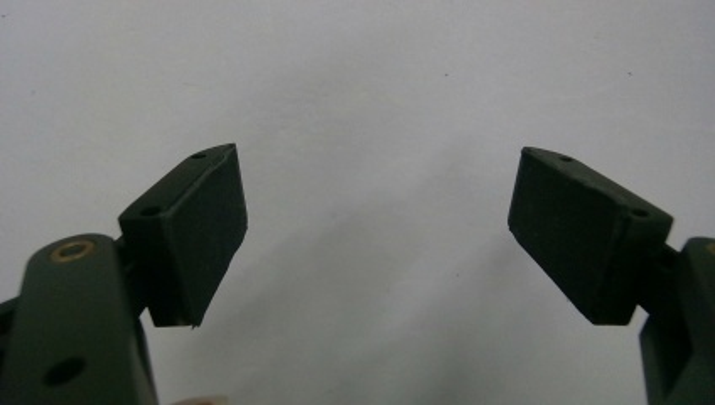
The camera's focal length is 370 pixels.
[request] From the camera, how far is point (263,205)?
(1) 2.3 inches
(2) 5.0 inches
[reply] (2) 5.0 inches
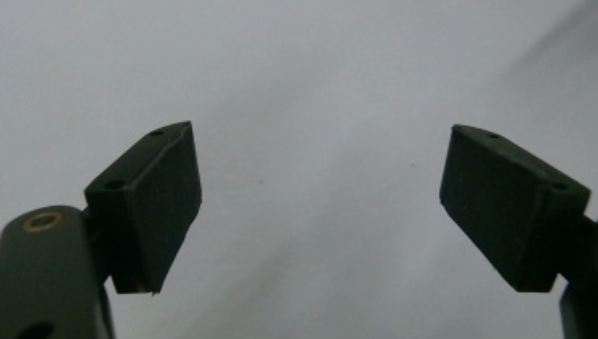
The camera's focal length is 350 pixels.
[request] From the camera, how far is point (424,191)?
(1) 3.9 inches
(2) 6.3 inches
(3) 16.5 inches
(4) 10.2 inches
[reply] (2) 6.3 inches
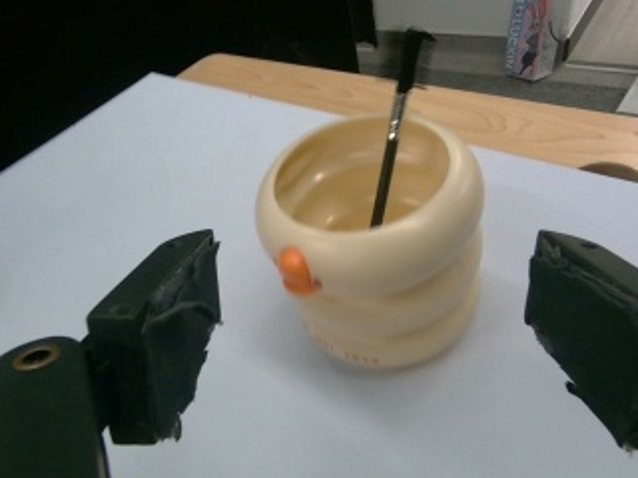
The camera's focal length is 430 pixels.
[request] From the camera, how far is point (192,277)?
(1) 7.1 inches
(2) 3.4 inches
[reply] (2) 3.4 inches
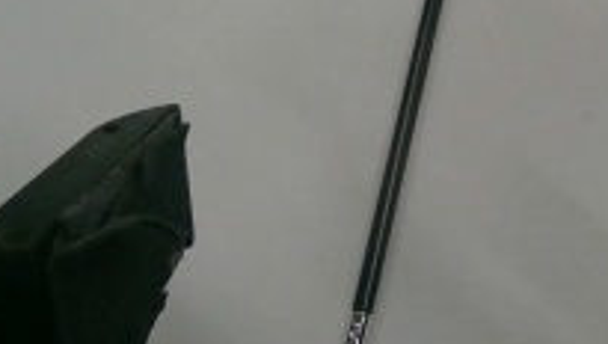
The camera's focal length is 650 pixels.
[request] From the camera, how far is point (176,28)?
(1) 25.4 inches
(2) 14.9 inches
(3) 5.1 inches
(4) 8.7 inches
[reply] (4) 8.7 inches
